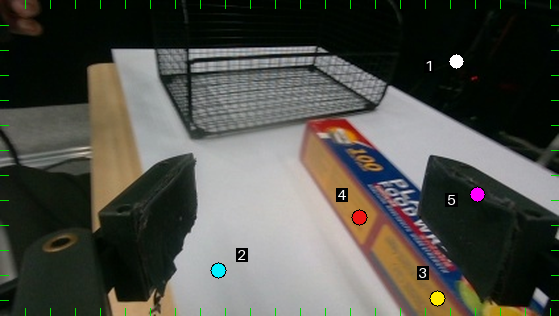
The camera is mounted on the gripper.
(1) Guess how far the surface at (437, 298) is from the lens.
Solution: 18.0 cm
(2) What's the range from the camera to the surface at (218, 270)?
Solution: 21.7 cm
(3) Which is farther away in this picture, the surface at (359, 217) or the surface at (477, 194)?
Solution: The surface at (359, 217)
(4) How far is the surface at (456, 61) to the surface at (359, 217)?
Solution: 184.3 cm
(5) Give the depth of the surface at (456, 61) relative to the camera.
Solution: 167.8 cm
